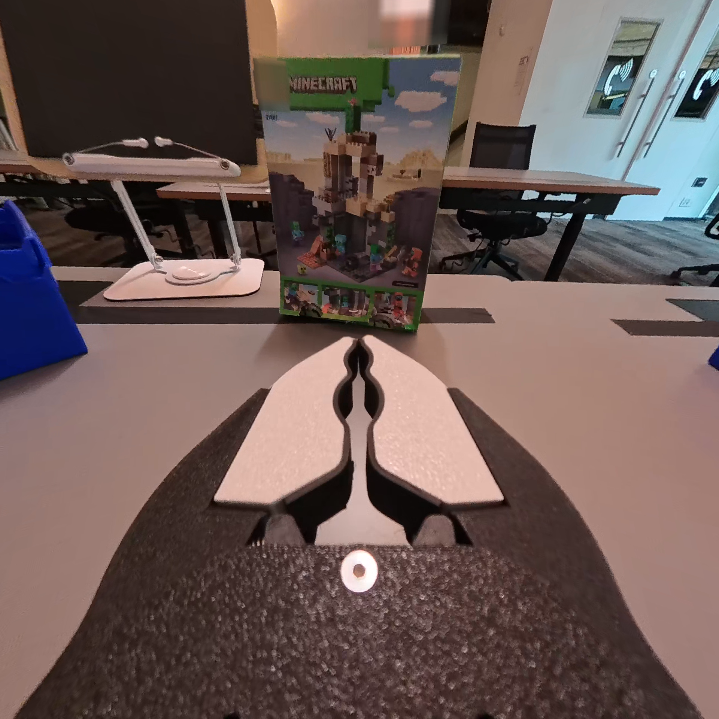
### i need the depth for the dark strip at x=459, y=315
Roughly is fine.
From the lens, the dark strip at x=459, y=315 is about 45 centimeters away.

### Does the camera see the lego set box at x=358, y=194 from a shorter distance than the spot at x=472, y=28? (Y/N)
Y

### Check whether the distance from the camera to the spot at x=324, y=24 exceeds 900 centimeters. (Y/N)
N

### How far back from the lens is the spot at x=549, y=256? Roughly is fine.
The depth of the spot at x=549, y=256 is 299 centimeters.

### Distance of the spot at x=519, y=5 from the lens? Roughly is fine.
The spot at x=519, y=5 has a depth from the camera of 360 centimeters.

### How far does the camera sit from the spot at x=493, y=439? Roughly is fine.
The z-distance from the camera to the spot at x=493, y=439 is 8 centimeters.

